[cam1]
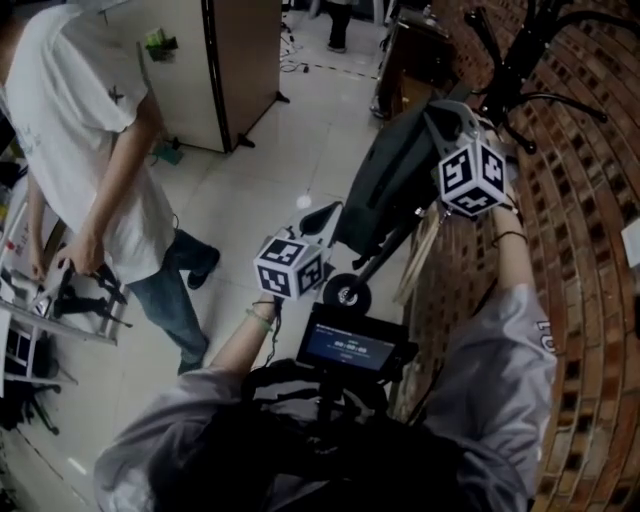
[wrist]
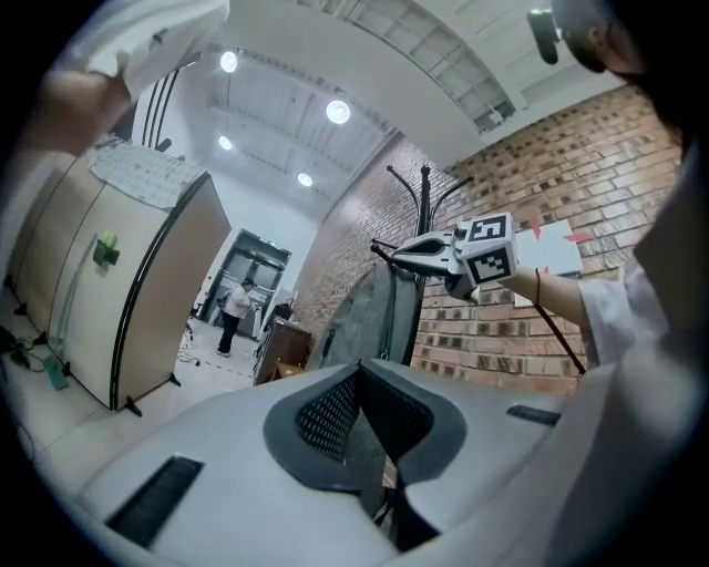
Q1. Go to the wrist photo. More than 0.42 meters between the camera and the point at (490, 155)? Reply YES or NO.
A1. YES.

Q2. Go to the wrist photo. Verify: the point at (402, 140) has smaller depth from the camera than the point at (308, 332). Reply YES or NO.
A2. NO.

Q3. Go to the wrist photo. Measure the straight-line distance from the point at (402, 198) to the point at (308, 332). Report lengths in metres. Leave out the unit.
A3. 1.64

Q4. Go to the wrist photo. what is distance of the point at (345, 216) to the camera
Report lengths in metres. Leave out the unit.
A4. 3.03

